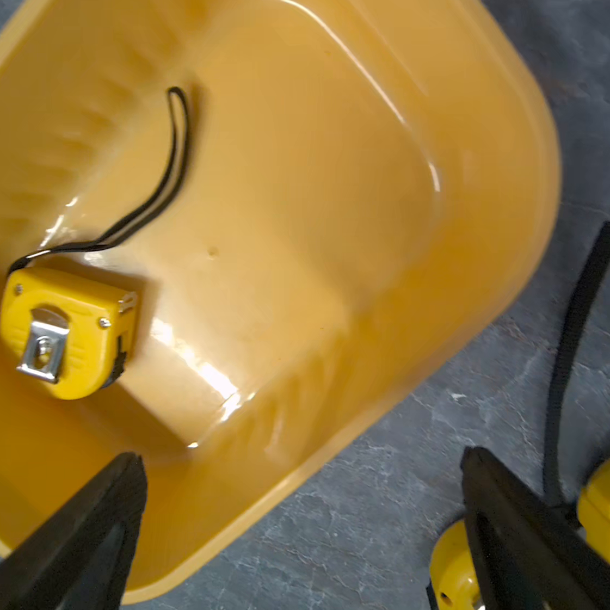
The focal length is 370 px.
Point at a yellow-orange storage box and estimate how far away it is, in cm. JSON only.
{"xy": [294, 183], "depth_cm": 17.4}
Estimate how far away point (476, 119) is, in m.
0.128
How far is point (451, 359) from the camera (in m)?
0.188
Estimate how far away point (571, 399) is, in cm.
18.8
